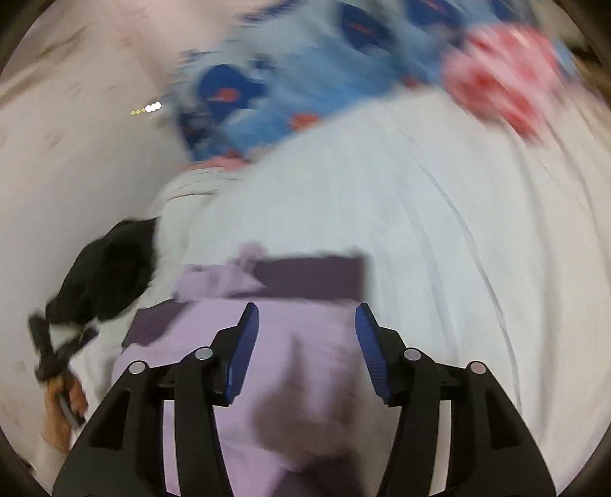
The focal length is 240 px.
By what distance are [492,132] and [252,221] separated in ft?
1.782

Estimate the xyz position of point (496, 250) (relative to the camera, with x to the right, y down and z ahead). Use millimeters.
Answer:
(223, -2, 211)

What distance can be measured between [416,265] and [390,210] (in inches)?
3.97

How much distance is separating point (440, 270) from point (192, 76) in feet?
3.125

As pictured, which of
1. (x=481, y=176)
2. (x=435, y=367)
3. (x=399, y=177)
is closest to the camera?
(x=435, y=367)

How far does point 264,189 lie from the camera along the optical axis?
60.7 cm

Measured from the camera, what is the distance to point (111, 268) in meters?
0.502

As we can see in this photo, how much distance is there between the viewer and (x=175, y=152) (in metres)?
1.003

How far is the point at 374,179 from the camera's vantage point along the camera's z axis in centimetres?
39.5

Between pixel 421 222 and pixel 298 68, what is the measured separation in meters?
0.675

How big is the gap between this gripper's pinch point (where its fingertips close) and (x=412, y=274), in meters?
0.191

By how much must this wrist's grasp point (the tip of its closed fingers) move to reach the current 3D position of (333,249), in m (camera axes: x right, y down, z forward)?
(0.041, -0.041, 0.231)

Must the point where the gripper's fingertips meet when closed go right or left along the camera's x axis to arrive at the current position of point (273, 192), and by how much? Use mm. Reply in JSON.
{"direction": "left", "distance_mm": 81}

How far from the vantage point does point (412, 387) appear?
0.061m

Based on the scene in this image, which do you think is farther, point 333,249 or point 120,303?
point 120,303

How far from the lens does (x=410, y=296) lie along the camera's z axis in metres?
0.255

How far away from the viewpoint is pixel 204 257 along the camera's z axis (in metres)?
0.577

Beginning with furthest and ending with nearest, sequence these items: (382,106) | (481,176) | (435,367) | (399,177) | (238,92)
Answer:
(238,92), (382,106), (399,177), (481,176), (435,367)

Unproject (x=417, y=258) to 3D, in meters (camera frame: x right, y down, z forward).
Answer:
(0.142, 0.007, 0.277)

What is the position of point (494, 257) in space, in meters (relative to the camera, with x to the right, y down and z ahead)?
(0.219, 0.006, 0.210)

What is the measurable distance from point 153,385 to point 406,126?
21.44 inches

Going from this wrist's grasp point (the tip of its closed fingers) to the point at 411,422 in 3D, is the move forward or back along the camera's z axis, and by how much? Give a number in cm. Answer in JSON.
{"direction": "back", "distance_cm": 8.2}

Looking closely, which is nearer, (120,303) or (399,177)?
(399,177)

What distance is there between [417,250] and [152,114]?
1280 mm

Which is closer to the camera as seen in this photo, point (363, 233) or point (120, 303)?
point (363, 233)

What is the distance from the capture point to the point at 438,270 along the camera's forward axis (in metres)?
0.253

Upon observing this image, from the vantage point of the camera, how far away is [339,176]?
18.10 inches
